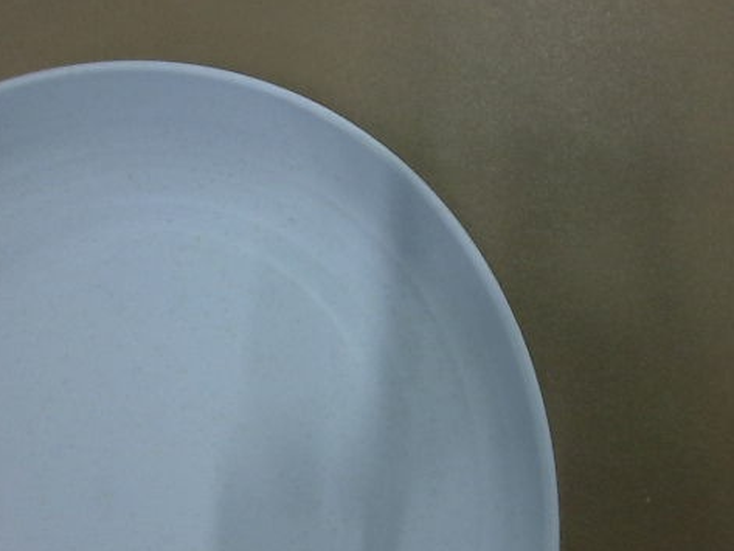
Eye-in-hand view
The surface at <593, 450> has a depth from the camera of 19.0 centimetres.
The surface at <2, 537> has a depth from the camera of 20.6 centimetres.
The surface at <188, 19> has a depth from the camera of 24.0 centimetres.
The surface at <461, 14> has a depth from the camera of 22.5 centimetres.
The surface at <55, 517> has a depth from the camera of 20.5 centimetres.
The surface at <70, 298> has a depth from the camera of 21.6 centimetres.
